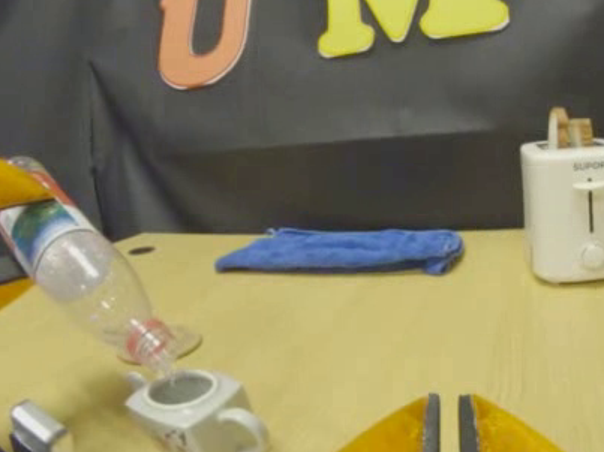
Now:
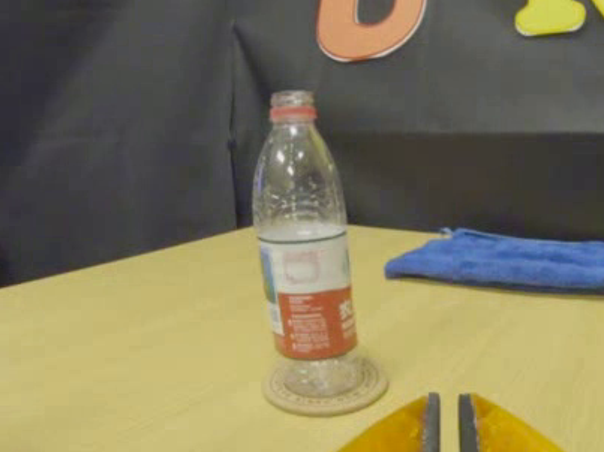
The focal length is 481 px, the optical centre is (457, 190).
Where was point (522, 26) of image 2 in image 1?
[323, 49]
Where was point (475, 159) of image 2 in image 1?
[290, 167]
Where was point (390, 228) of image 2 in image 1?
[227, 233]
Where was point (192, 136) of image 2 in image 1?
[62, 165]
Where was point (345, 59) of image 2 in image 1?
[182, 86]
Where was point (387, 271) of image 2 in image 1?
[217, 267]
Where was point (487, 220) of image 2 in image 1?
[306, 219]
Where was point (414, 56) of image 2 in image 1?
[239, 80]
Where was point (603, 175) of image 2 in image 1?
[392, 173]
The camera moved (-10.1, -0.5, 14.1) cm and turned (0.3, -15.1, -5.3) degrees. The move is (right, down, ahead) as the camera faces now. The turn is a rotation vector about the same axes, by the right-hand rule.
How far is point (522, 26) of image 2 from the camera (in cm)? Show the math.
Match in image 1: (323, 49)
Lens distortion: too large to triangulate
Depth by eye ~ 71.5 cm
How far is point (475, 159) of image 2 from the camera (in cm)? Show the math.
Match in image 1: (290, 167)
Lens distortion: too large to triangulate
Depth by eye ~ 76.4 cm
